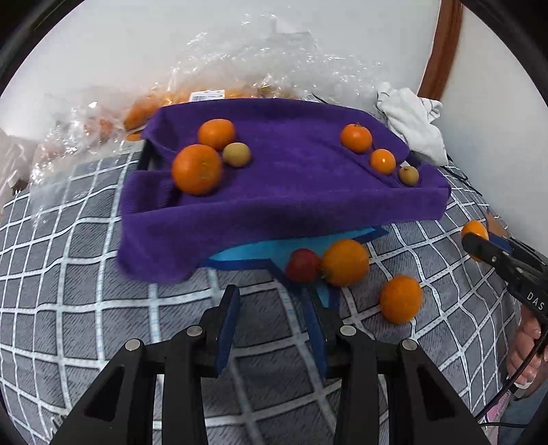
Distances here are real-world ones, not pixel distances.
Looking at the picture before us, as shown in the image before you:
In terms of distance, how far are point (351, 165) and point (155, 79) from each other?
0.364m

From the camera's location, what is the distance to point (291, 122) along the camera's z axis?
0.881 ft

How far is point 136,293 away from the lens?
0.112 meters

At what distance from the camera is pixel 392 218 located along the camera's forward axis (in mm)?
175

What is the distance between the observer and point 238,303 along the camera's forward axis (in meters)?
0.109

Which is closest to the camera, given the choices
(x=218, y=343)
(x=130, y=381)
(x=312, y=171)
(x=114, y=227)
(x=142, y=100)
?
(x=130, y=381)

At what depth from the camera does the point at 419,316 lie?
12.5cm

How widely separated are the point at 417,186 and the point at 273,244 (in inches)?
8.32

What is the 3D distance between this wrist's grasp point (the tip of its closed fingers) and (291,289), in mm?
14

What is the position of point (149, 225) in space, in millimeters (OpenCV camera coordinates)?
(-68, -7, 104)

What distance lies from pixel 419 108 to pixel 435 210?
0.245 meters

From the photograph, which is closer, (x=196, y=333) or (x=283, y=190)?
(x=196, y=333)

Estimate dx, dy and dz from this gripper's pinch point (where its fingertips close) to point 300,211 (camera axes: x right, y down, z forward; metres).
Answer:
(0.020, -0.052, 0.005)

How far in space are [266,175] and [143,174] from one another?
108 millimetres

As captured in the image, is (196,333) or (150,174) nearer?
(196,333)

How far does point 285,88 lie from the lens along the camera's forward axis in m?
0.293

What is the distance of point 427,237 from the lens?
18.1 cm

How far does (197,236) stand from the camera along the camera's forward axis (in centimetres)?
12.0

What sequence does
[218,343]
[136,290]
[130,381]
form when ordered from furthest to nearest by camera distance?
[136,290] → [218,343] → [130,381]

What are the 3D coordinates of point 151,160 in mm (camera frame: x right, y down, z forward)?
(-106, -69, 157)

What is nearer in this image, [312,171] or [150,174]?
[150,174]

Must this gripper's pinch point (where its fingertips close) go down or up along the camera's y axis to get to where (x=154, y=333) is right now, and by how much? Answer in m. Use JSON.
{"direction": "down", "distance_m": 0.021}

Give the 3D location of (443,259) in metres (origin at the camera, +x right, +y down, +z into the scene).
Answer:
(0.179, 0.023, 0.163)

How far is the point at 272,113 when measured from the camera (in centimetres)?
25.8

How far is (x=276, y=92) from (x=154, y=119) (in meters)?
0.210

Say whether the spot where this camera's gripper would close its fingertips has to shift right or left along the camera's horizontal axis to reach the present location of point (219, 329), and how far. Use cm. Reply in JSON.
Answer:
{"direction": "left", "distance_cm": 2.0}

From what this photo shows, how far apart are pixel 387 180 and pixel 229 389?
24.9cm
